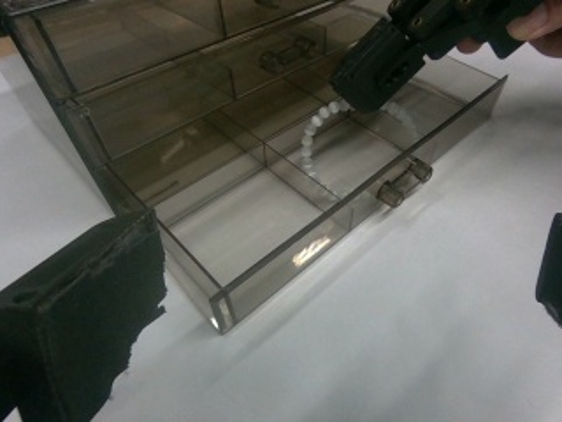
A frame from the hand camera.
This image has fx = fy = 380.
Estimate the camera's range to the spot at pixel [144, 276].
Roughly 8 cm from the viewpoint.
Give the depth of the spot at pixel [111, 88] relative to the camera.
Approximately 16 cm.
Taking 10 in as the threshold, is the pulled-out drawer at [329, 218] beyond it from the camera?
No.
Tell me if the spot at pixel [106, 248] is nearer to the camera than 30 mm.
No.
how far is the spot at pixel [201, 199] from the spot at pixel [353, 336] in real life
That's roughly 11 cm.
